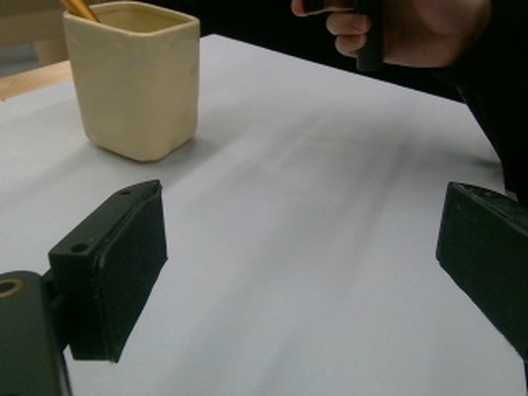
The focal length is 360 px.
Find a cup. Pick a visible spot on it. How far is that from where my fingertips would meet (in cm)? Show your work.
Where the fingertips would meet: pixel (297, 204), depth: about 11.2 cm
Cup: pixel (132, 51), depth: about 25.1 cm
Ahead = object depth - fingertip depth = 25.1 - 11.2 = 13.9 cm
Right of the fingertips: about -10.4 cm
Down from the fingertips: about -10.5 cm
Straight-line distance = sqrt(ahead^2 + right^2 + down^2) = sqrt(13.9^2 + (-10.4)^2 + (-10.5)^2) = 20.3 cm
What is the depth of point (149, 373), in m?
0.180
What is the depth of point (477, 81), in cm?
33.0
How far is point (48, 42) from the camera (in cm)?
183.1
